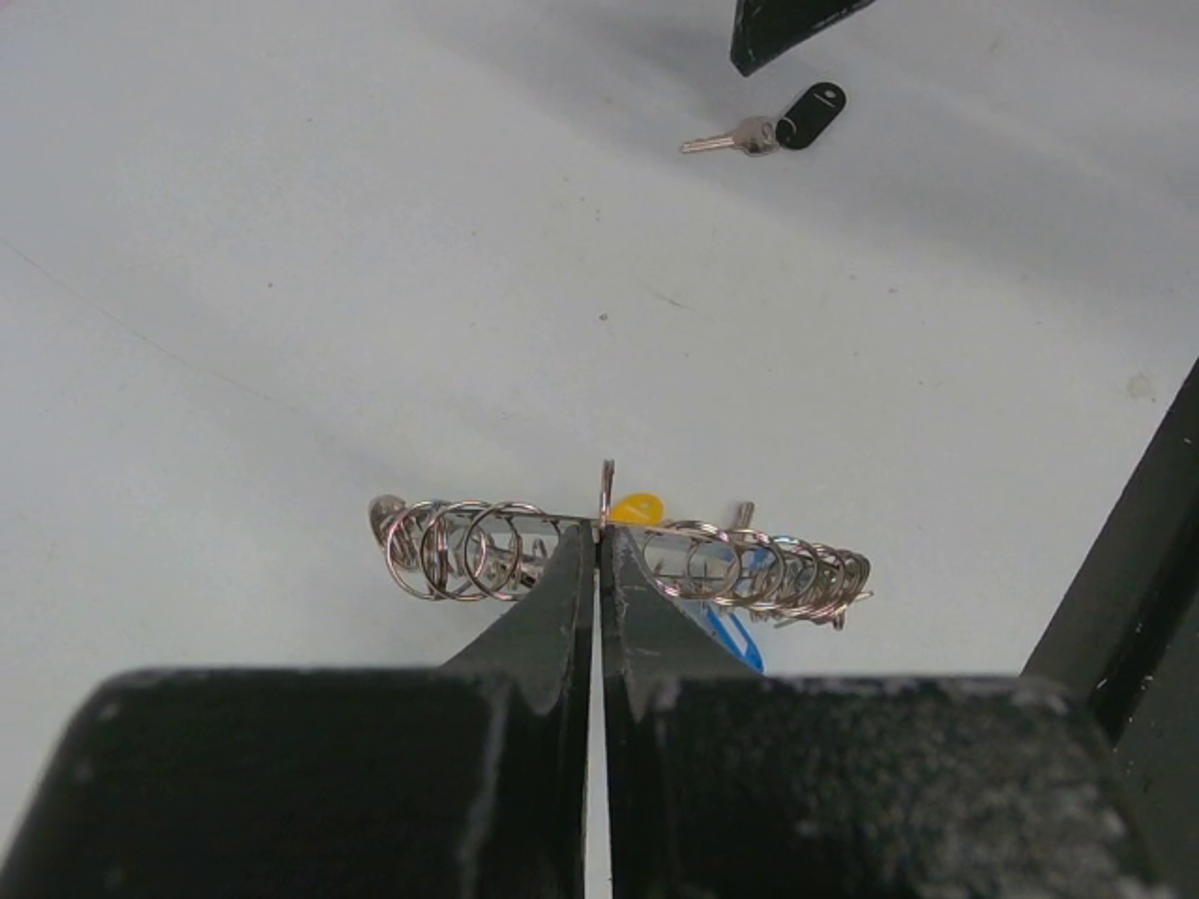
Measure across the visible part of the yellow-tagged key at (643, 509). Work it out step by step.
Real span ≈ 2.3 cm
Edge pixels: (613, 509), (664, 509)
Span in the image = 664 - 613 = 51 px
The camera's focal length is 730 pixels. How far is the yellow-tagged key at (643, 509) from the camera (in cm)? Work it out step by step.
Depth = focal length · real span / span in the image = 730 · 2.3 / 51 = 32.9 cm
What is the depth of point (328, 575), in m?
0.34
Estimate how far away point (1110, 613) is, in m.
0.32
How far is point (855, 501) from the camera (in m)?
0.34
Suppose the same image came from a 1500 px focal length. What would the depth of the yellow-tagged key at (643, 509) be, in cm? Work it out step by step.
Depth = focal length · real span / span in the image = 1500 · 2.3 / 51 = 67.6 cm
